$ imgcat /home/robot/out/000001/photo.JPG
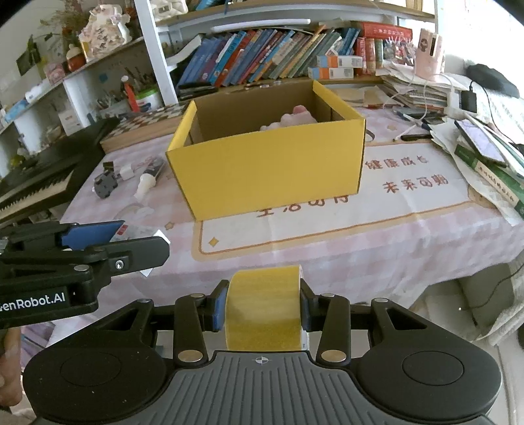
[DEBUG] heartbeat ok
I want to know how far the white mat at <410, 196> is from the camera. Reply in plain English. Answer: I'd estimate 0.319 m.
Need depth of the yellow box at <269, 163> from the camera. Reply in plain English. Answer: It's 0.285 m away.
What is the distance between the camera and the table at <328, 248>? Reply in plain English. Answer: Estimated at 0.282 m.
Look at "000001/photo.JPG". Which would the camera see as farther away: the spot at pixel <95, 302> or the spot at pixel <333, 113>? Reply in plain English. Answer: It would be the spot at pixel <333, 113>.
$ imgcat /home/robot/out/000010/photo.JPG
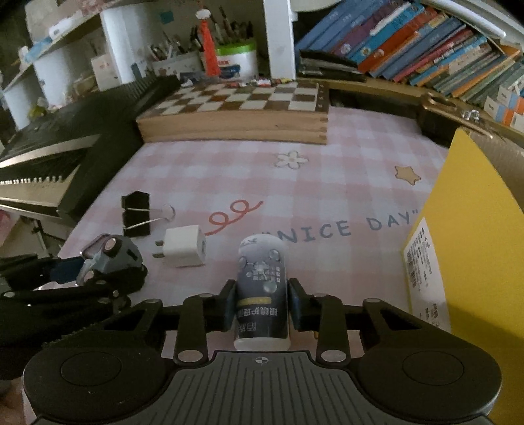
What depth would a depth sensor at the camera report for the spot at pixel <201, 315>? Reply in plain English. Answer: Approximately 0.078 m.
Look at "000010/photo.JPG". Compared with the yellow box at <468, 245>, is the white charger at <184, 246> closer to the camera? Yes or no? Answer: No.
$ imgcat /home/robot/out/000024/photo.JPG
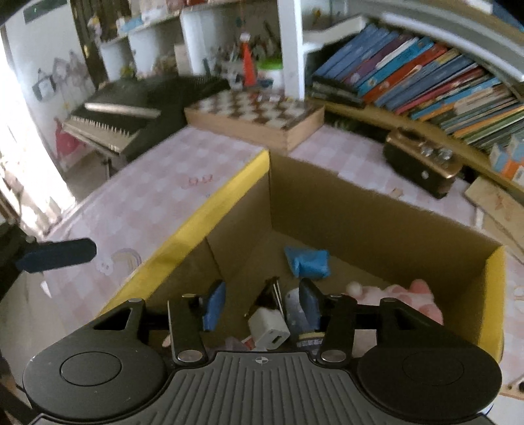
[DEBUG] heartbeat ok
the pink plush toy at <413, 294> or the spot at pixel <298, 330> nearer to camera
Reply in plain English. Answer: That would be the pink plush toy at <413, 294>.
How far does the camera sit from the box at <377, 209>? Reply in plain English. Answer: 0.188 m from the camera.
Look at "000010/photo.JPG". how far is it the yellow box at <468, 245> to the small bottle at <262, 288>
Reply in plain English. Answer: Close to 0.110 m.
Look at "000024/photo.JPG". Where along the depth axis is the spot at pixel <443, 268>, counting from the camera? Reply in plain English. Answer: Roughly 0.178 m from the viewpoint.
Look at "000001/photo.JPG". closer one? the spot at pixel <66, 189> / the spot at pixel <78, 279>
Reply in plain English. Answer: I'd say the spot at pixel <78, 279>.
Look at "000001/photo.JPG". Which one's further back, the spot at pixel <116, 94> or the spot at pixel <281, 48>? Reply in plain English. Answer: The spot at pixel <116, 94> is the more distant one.
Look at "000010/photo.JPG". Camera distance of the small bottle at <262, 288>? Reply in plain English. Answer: It's roughly 0.122 m from the lens.
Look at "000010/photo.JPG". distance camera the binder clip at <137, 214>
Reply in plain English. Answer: Its depth is about 0.204 m.
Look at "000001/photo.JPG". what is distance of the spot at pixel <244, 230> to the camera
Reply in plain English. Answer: Roughly 0.320 m from the viewpoint.
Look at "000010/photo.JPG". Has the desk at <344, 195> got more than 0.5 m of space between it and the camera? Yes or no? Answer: No.
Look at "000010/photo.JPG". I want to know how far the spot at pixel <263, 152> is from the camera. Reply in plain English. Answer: Maybe 0.293 m.
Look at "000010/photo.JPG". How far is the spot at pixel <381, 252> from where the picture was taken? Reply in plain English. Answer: About 0.186 m.
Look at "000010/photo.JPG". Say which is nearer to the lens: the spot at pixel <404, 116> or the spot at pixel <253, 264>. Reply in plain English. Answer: The spot at pixel <253, 264> is nearer the lens.
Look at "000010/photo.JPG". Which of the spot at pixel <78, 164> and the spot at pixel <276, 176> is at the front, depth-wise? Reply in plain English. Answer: The closer one is the spot at pixel <276, 176>.
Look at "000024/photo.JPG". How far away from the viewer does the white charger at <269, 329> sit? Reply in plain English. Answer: It's 0.186 m away.
